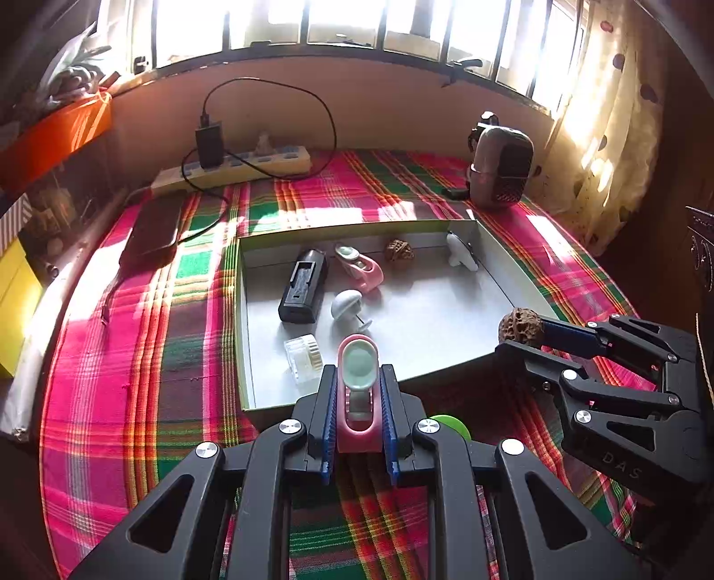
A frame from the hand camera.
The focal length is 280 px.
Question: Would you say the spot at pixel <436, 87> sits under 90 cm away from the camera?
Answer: yes

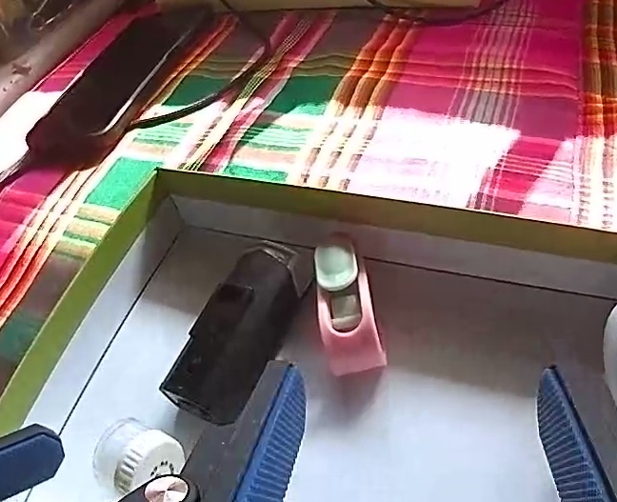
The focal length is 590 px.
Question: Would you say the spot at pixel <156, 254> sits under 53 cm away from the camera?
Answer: yes

